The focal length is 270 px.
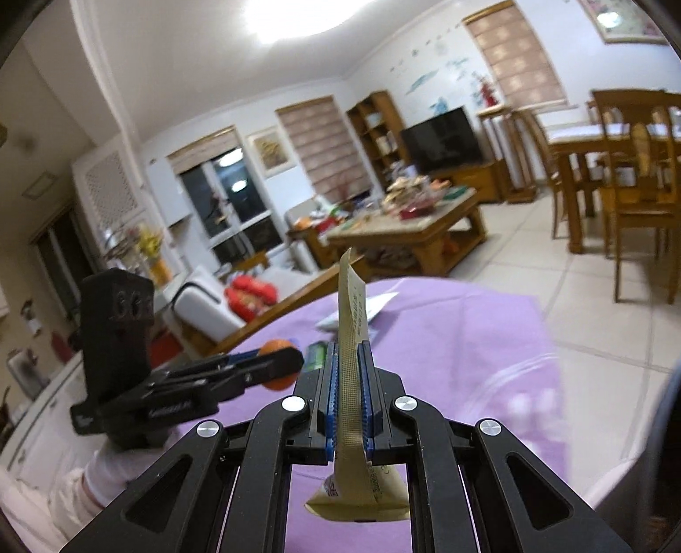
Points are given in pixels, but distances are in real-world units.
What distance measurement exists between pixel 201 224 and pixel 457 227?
315.6 cm

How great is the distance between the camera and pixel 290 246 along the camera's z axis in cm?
382.2

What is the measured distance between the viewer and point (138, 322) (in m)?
0.157

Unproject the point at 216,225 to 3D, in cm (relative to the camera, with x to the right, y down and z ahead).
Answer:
(-171.9, -71.8, 346.9)

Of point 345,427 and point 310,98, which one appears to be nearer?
point 345,427

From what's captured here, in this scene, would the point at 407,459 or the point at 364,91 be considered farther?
the point at 364,91

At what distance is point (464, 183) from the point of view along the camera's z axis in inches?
119.01

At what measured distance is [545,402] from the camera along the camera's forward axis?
0.170 meters

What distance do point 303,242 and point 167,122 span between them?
2.633 meters

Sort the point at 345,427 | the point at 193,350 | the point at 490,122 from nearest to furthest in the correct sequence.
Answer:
the point at 345,427 < the point at 193,350 < the point at 490,122

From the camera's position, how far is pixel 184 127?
9.914 ft

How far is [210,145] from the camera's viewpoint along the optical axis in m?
3.272

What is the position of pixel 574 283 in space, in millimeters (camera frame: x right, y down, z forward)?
(1353, 20, 1151)

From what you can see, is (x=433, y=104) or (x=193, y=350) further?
(x=433, y=104)

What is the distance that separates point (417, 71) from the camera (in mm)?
2990

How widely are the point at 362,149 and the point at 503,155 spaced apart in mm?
2490

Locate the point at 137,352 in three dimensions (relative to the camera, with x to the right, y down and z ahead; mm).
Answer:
(-145, 52, 149)

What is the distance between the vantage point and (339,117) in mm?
4123

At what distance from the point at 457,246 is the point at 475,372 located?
6.513 ft

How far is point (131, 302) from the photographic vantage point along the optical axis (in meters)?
0.153

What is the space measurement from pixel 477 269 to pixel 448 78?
9.174 ft

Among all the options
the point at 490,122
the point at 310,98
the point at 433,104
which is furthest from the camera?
the point at 310,98

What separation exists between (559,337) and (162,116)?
4.374m
